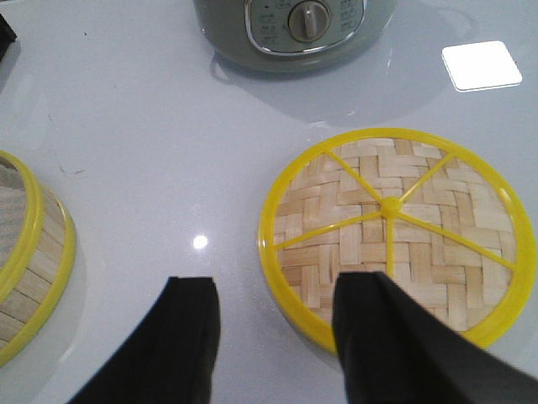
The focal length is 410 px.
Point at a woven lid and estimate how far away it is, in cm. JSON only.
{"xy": [398, 202], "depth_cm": 32.8}
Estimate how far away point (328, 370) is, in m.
0.307
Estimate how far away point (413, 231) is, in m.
0.319
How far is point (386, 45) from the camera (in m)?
0.507
